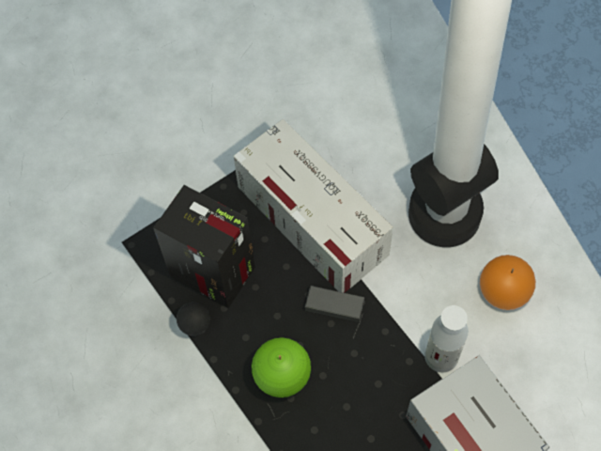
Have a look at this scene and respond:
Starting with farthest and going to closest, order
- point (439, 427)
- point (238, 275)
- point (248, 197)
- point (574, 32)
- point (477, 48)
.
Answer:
point (574, 32), point (248, 197), point (238, 275), point (439, 427), point (477, 48)

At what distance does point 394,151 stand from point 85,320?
47.9cm

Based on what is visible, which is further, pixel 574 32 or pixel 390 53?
pixel 574 32

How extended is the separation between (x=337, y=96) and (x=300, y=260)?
0.862ft

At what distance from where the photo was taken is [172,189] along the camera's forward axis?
1415mm

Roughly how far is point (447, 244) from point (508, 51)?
1.258 m

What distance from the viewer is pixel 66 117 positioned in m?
1.468

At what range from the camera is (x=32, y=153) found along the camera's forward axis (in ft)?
4.738

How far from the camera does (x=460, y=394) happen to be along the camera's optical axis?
3.948 feet

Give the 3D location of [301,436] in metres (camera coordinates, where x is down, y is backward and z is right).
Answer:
(0.258, -1.260, 0.002)

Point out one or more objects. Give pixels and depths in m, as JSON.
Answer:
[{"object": "box", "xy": [313, 206], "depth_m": 1.297}, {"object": "block", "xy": [334, 303], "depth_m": 1.318}]

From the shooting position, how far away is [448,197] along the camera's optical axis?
1243mm

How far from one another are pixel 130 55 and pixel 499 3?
705 mm

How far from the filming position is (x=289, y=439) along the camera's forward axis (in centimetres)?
125.9

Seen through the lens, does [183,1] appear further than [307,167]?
Yes

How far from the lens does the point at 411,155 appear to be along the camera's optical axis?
1430 mm

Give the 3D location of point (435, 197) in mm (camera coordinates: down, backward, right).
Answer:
(-34, -1267, 166)

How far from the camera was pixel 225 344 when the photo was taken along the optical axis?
1.314 meters
